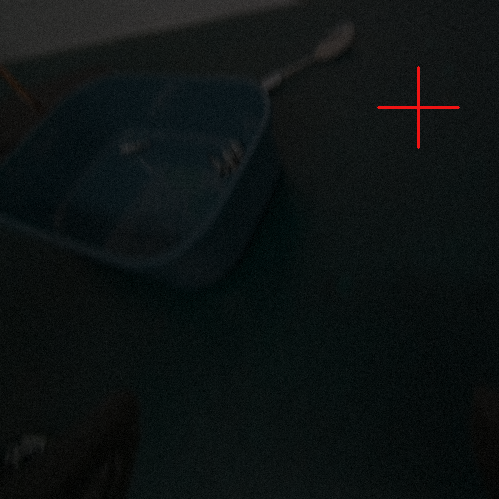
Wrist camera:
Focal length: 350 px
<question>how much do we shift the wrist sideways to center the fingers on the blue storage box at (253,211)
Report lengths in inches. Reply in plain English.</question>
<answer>Roughly 1.3 inches to the left for the blue storage box at (253,211).</answer>
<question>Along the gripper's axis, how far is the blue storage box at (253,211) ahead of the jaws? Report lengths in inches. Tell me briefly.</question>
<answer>7.2 inches or so.</answer>
